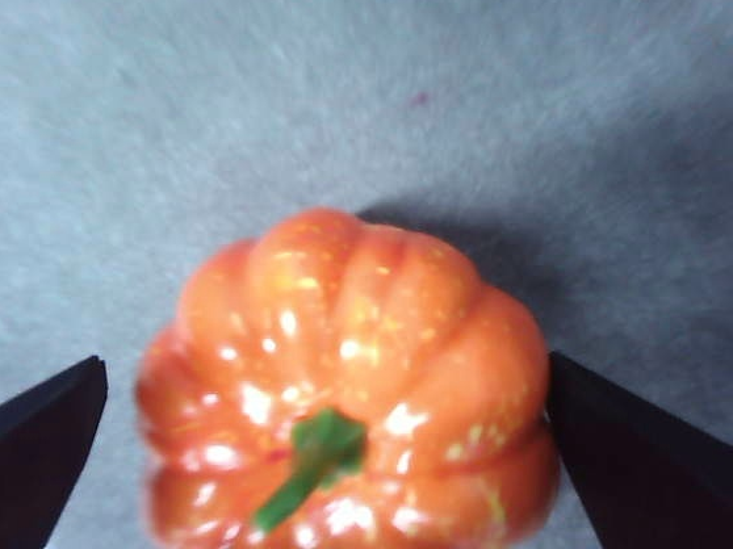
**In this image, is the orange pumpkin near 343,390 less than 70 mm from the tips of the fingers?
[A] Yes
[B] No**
A

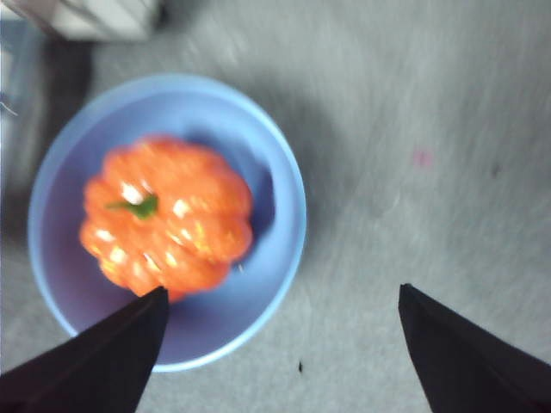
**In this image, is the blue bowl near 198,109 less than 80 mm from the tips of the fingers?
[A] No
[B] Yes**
A

